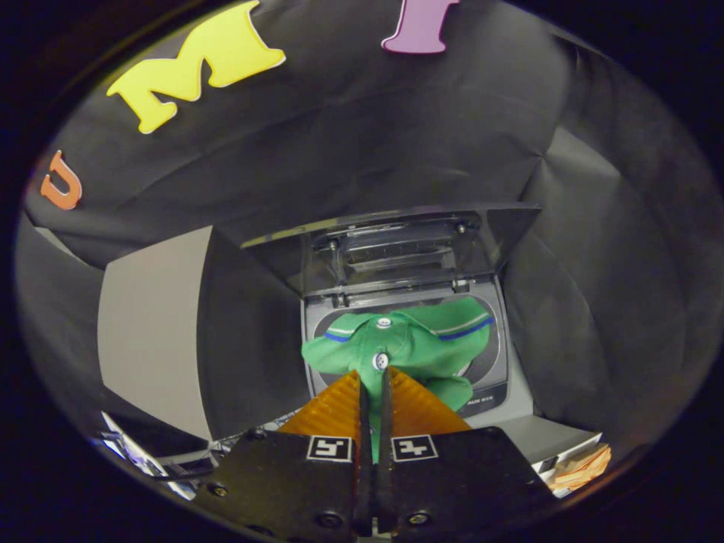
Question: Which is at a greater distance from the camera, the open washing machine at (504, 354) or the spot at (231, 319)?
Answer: the open washing machine at (504, 354)

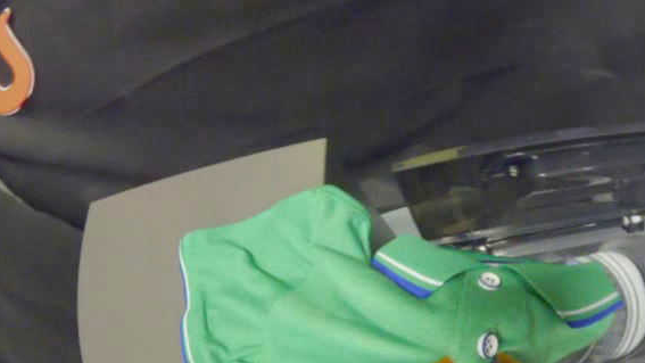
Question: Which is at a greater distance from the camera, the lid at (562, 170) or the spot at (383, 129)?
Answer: the spot at (383, 129)

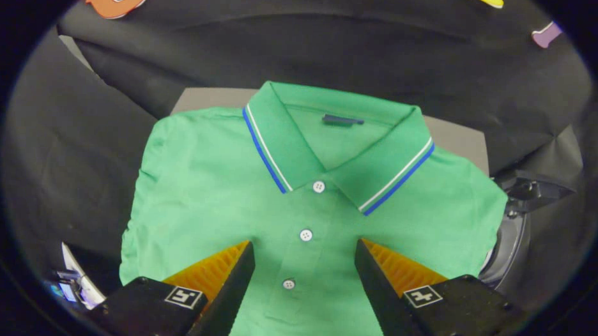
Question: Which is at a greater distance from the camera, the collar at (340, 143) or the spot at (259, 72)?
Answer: the spot at (259, 72)

